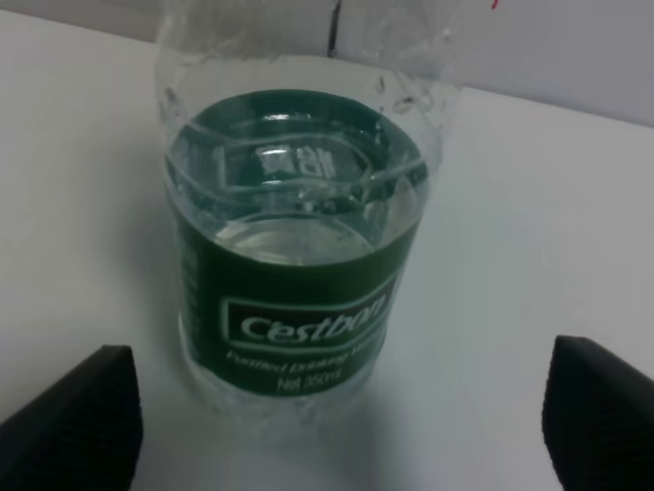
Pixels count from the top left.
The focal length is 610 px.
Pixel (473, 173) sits 28 centimeters from the camera.
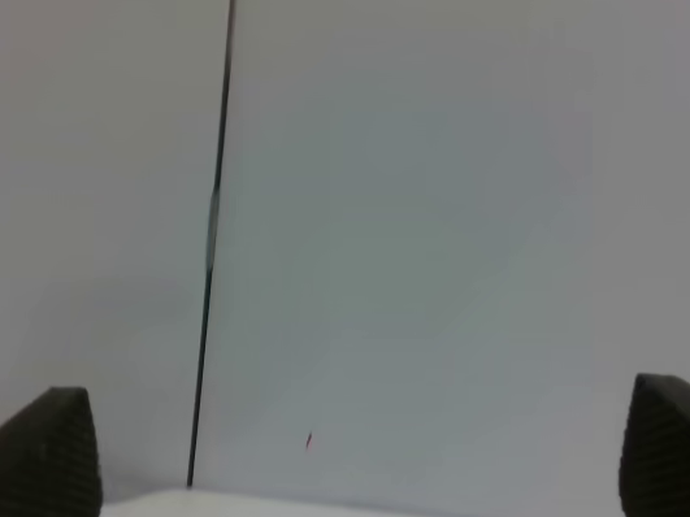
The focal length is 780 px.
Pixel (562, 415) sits 51 centimeters from the camera.
